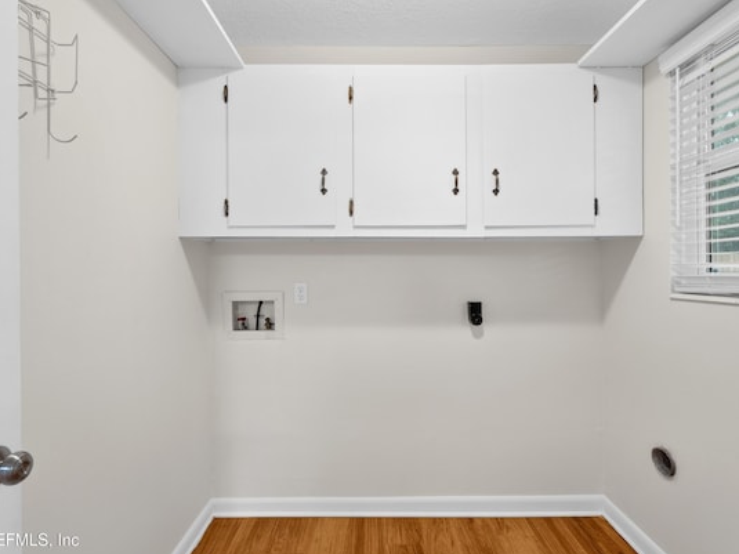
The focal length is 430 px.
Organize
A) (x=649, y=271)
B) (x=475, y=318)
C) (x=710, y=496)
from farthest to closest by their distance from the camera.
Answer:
1. (x=475, y=318)
2. (x=649, y=271)
3. (x=710, y=496)

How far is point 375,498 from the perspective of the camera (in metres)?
2.32

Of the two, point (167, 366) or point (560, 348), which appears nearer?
point (167, 366)

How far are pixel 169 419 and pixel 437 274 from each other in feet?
4.77

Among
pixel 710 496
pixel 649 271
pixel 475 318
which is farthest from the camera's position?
pixel 475 318

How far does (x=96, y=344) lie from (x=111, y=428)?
12.0 inches

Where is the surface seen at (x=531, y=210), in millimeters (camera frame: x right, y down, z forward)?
(751, -310, 2005)

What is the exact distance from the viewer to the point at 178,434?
1.96m

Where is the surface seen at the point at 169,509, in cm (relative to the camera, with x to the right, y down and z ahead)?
(-86, 99, 187)

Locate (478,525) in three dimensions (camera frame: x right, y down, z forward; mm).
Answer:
(558, 1269, 2226)

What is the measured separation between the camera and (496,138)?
199 centimetres

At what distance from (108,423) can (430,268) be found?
5.19ft

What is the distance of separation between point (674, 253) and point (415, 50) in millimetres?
1590

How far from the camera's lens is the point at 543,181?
200cm

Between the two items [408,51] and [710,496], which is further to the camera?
[408,51]

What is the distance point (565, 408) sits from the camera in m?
2.34

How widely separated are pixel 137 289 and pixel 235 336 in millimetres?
781

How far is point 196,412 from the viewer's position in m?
2.15

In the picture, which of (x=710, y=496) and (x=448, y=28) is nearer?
(x=710, y=496)

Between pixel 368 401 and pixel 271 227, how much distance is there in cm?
106

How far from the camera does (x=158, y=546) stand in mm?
1768

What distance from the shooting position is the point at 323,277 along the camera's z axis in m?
2.33

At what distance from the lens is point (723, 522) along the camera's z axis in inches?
60.8
